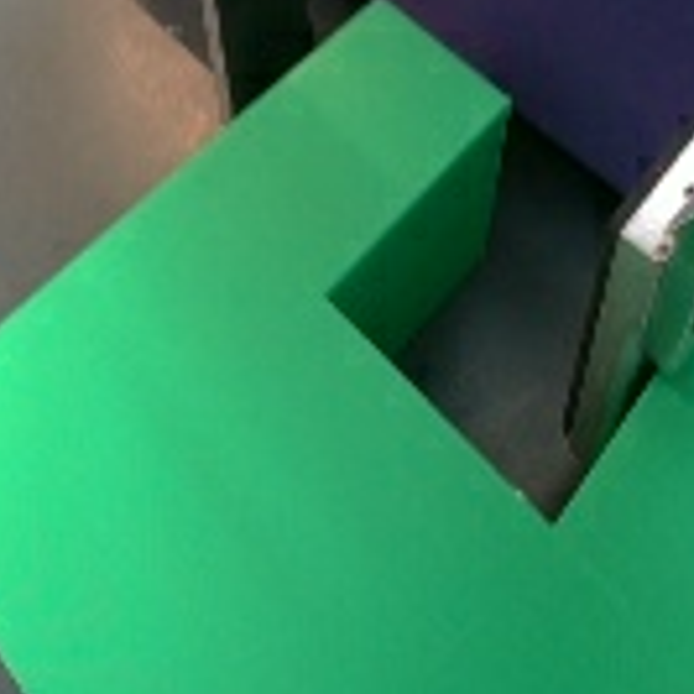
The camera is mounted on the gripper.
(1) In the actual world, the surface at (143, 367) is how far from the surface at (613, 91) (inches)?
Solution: 3.8 inches
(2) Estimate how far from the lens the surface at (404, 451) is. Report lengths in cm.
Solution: 10.6 centimetres
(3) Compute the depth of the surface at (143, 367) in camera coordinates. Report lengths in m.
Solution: 0.112 metres
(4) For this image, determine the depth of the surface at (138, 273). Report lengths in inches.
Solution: 4.7 inches
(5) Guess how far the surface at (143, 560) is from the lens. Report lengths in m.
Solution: 0.099 metres
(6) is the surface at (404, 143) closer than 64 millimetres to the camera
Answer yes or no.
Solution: No
